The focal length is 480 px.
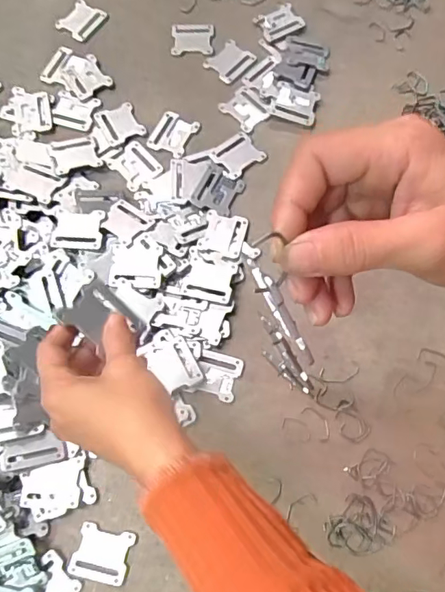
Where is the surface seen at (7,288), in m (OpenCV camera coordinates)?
(-0.188, 0.001, 0.482)

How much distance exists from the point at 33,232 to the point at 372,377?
1.196ft

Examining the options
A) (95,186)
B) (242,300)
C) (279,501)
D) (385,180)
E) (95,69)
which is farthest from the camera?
(95,69)

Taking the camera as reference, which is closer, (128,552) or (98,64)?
(128,552)

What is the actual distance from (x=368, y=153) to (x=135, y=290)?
340 mm

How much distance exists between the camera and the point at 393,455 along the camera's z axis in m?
0.42

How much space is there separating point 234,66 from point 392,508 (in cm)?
51.6

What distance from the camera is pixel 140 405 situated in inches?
11.06

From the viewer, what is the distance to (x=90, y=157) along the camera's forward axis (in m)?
0.57

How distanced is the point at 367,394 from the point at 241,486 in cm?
22.1

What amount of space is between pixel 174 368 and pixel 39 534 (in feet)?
0.61

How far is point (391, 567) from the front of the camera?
0.38 metres

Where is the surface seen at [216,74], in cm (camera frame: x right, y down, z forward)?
(0.4, -25.0, 60.6)

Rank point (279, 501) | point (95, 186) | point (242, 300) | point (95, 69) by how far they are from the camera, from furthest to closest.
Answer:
point (95, 69)
point (95, 186)
point (242, 300)
point (279, 501)

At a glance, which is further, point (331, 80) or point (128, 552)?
point (331, 80)

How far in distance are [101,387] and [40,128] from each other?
15.98 inches

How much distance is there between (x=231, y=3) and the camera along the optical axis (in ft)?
2.12

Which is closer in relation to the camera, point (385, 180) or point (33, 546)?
point (385, 180)

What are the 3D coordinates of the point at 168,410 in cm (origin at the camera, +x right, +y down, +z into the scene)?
(-2.8, 7.0, 28.3)

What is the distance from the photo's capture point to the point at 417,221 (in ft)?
0.58

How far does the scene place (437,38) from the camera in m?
0.60

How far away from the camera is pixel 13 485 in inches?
17.84

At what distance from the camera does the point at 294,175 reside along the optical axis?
18.5cm
